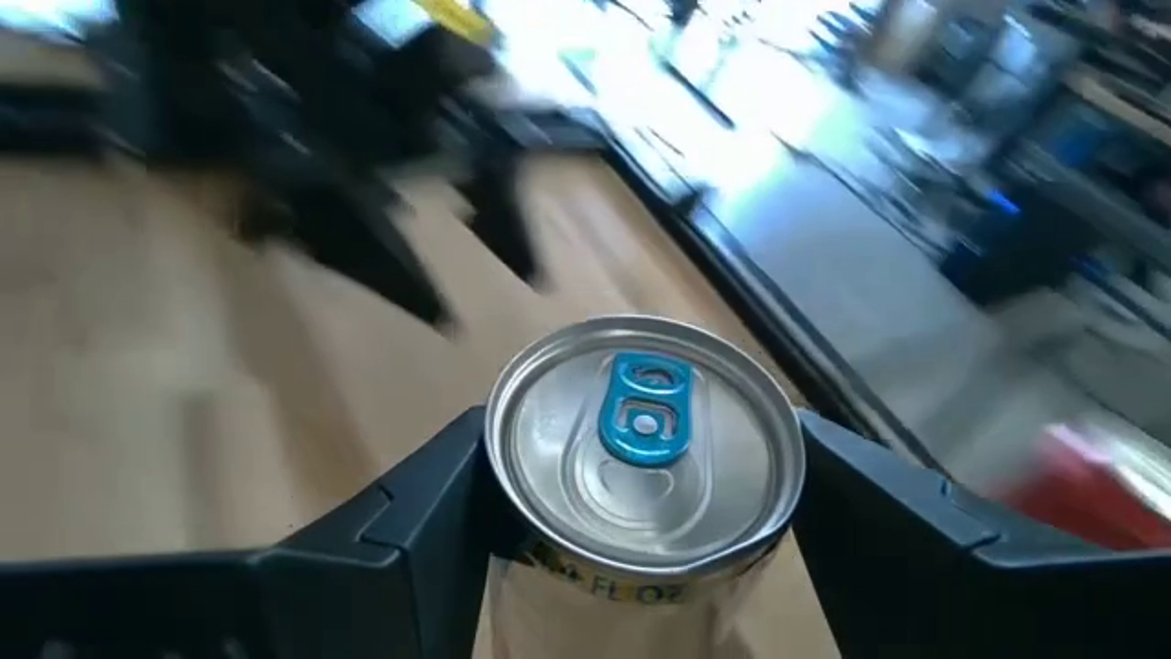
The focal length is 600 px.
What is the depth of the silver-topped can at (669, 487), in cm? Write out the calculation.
Real span ≈ 4.3 cm
Edge pixels: (502, 487), (800, 487)
Span in pixels = 800 - 502 = 298 px
Distance = focal length * real span / span in pixels = 600 * 4.3 / 298 = 8.7 cm
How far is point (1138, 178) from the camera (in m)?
2.442
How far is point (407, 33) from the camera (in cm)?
27.2
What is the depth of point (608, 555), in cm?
7.9
